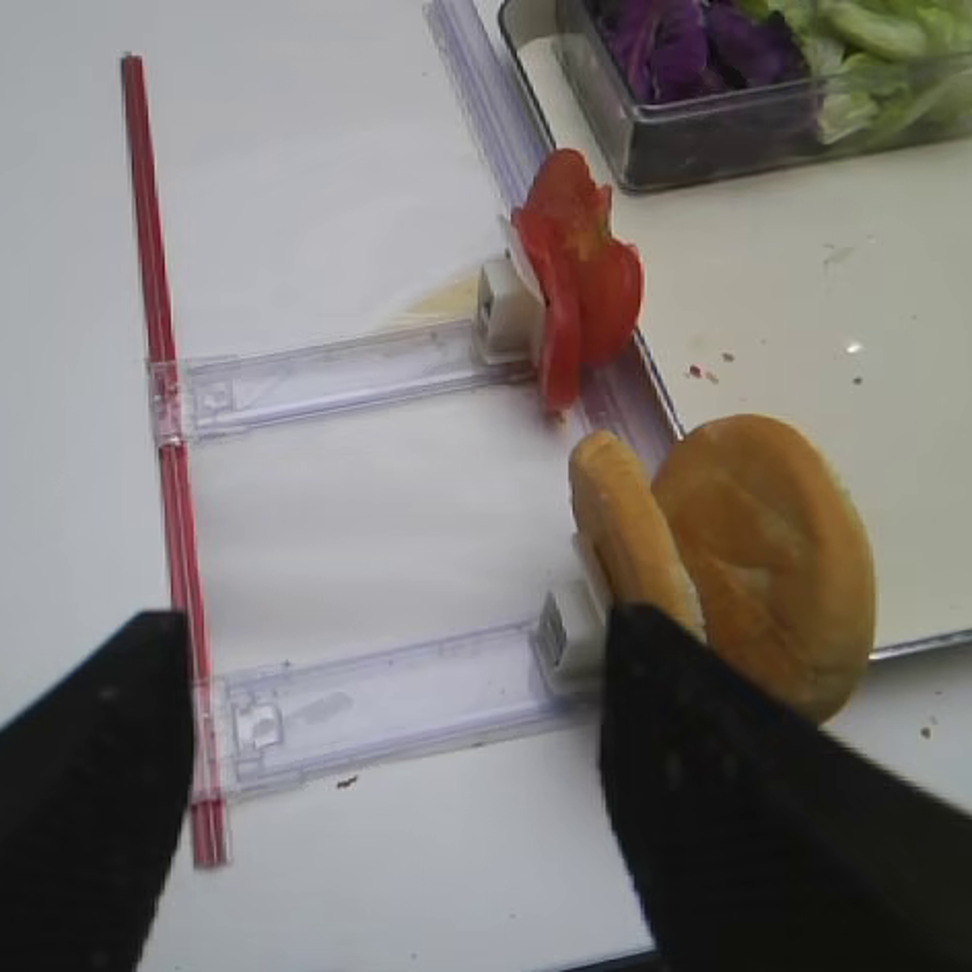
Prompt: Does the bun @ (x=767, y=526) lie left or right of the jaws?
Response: Right

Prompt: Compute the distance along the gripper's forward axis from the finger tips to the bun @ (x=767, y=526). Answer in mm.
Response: Approximately 147mm

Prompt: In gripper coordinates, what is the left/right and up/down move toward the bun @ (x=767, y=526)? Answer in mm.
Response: Right: 103mm; down: 51mm

